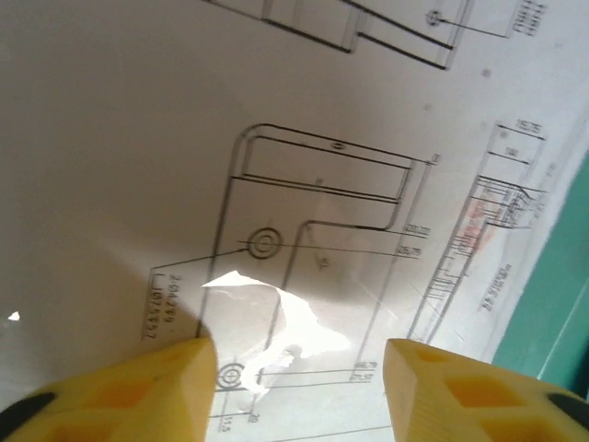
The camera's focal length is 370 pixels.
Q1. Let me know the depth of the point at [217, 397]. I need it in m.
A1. Roughly 0.10 m.

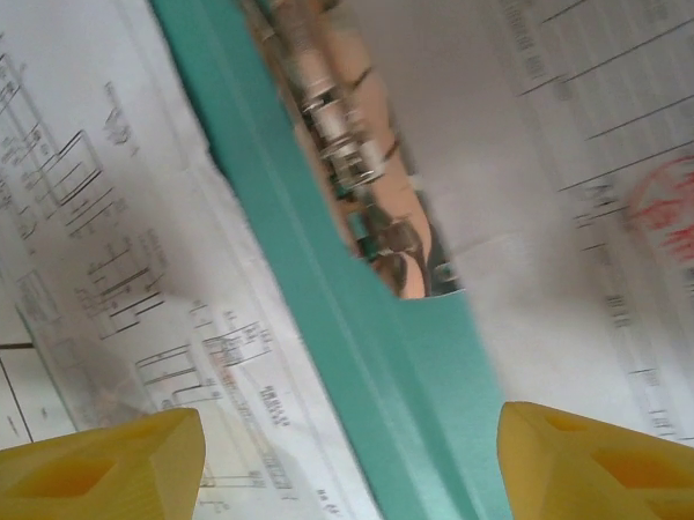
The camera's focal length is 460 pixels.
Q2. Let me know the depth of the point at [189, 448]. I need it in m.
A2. Roughly 0.09 m.

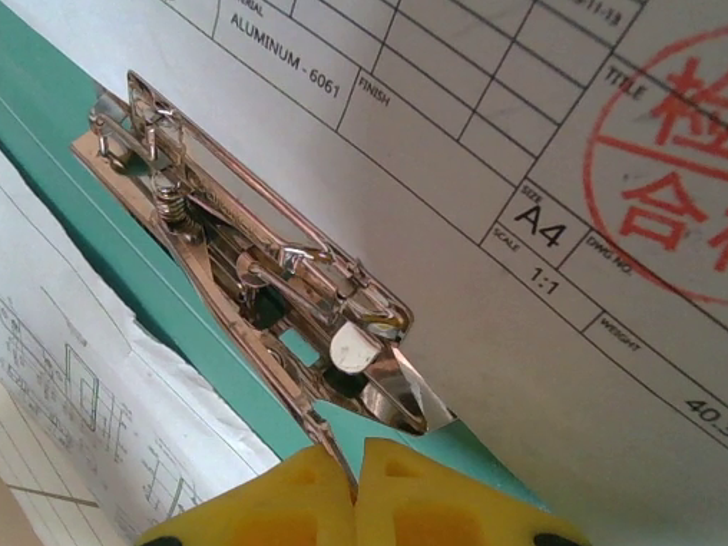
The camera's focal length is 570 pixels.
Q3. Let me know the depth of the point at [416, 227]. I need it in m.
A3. Roughly 0.08 m.

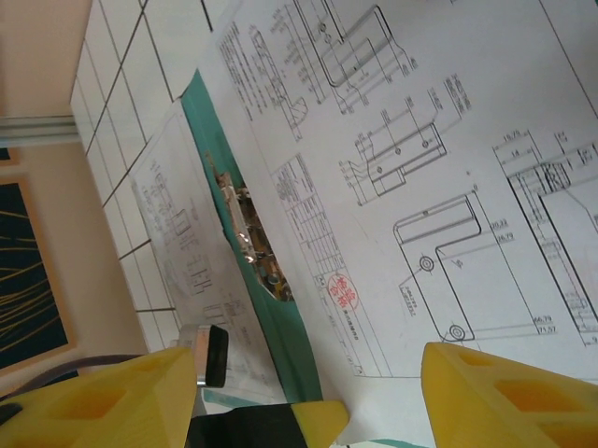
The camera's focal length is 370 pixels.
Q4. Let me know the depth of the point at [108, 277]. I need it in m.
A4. Roughly 0.72 m.

